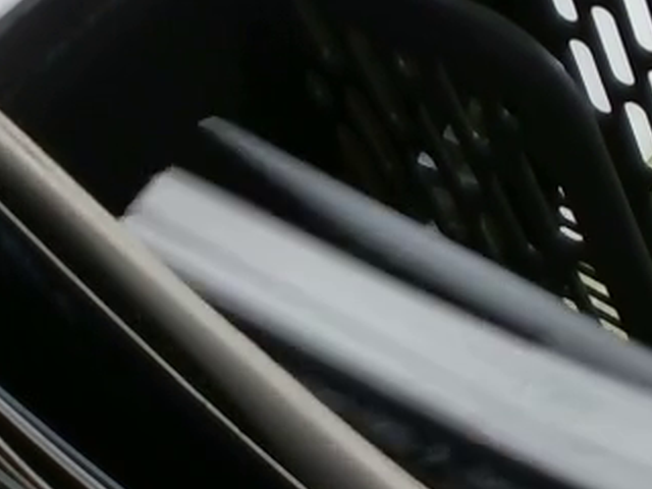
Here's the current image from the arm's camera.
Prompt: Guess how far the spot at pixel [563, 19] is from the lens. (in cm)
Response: 34.8

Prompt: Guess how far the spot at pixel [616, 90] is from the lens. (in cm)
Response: 35.5

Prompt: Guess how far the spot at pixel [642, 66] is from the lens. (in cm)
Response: 34.2

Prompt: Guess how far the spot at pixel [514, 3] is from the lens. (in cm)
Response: 35.3

